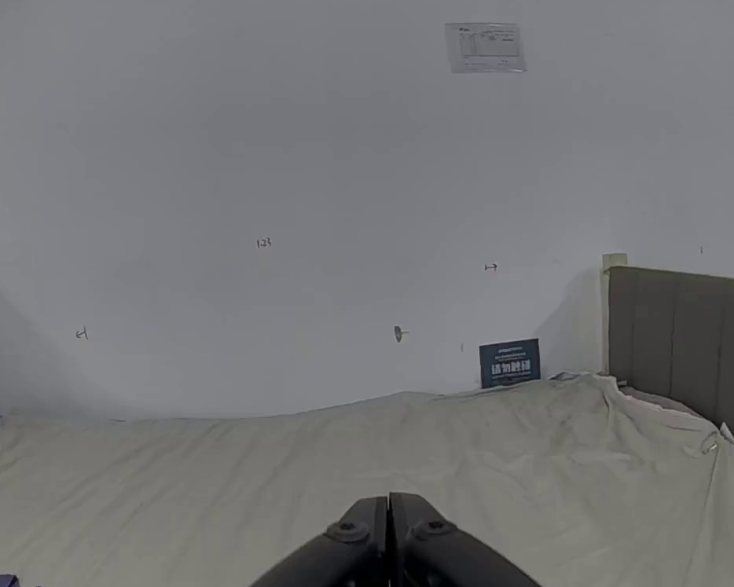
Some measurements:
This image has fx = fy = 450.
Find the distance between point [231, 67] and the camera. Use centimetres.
roughly 115.0cm
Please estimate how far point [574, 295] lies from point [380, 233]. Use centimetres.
roughly 58.4cm
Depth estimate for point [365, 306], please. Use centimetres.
roughly 121.1cm
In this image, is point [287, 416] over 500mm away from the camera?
yes
